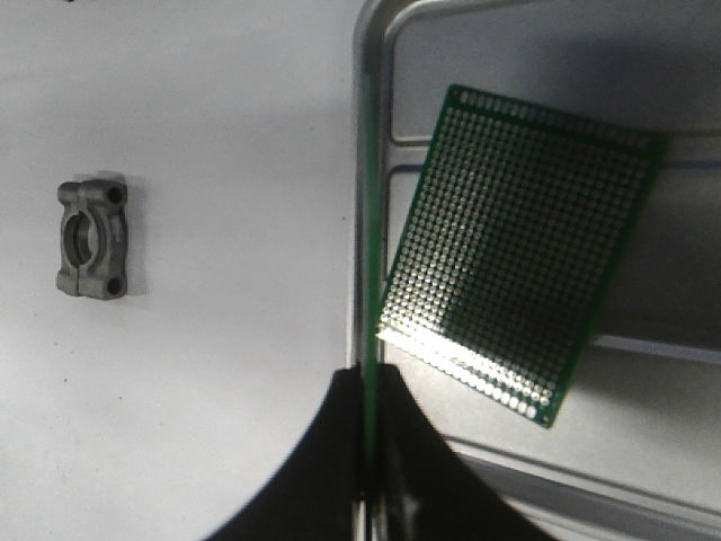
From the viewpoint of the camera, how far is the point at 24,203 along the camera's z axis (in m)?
0.30

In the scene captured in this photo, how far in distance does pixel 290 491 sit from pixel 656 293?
0.10 metres

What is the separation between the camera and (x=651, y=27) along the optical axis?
0.434ft

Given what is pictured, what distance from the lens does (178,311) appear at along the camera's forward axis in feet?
0.78

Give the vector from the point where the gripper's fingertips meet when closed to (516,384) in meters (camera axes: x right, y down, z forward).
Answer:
(0.041, 0.003, 0.038)

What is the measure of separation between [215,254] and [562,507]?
0.493 ft

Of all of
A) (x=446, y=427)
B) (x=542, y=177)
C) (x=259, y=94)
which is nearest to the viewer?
(x=542, y=177)

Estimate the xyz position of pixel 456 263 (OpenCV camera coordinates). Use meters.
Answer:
(0.029, 0.002, 0.162)

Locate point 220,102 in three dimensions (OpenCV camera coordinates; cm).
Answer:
(-5.3, -6.0, 21.6)

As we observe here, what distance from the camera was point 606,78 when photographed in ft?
0.45

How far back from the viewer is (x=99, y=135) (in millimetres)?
261

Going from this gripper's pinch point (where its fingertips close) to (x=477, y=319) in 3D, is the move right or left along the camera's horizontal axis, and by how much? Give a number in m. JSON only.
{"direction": "right", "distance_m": 0.031}

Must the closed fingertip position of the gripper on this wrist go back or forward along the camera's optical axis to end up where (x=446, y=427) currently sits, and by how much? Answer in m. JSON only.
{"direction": "forward", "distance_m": 0.052}

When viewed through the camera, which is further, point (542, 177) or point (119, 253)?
point (119, 253)

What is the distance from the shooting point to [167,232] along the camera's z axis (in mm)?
239

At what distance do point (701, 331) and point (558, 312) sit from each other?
1.25 inches

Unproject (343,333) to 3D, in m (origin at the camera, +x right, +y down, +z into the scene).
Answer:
(-0.005, 0.026, 0.191)

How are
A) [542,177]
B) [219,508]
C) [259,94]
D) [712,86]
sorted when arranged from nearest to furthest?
[712,86]
[542,177]
[259,94]
[219,508]

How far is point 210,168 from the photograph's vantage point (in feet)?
0.73

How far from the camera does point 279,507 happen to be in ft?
0.22

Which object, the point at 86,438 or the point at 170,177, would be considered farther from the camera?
the point at 86,438

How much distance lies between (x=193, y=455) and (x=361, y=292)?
12.0cm

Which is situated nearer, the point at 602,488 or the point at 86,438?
the point at 602,488

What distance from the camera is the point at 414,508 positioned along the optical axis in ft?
0.22

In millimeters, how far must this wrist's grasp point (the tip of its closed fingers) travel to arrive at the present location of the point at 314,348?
83

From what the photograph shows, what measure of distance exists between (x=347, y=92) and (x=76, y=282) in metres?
0.16

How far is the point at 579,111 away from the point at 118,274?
20.3cm
